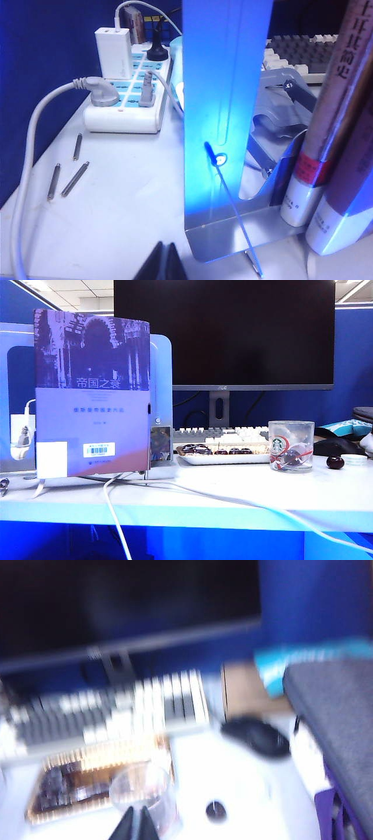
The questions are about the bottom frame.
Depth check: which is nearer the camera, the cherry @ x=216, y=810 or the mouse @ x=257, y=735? cherry
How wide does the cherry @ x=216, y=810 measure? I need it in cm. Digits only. 2.9
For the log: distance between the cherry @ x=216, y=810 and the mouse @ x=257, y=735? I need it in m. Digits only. 0.140
